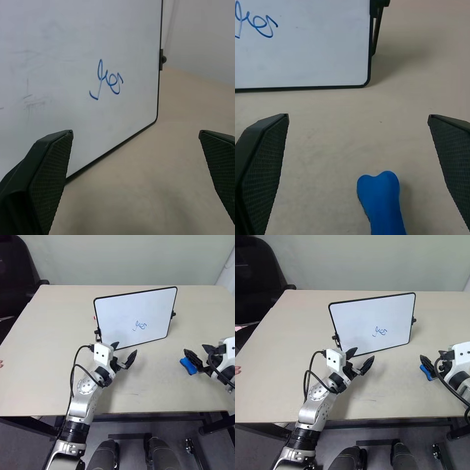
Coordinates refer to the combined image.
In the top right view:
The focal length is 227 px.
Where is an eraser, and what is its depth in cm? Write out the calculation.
Position in the image: (381, 200)
Endpoints: (363, 207), (399, 202)
Apparent size = sqrt((399 - 363)^2 + (207 - 202)^2) = 36 px
True size ≈ 2.8 cm
Depth = focal length * true size / apparent size = 227 * 2.8 / 36 = 17.7 cm
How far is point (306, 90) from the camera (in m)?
0.29
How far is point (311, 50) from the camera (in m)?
0.27
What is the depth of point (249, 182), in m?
0.06
